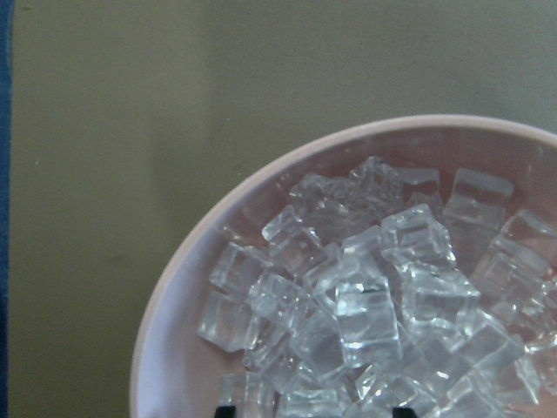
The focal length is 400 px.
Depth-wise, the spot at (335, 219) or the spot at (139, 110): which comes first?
the spot at (335, 219)

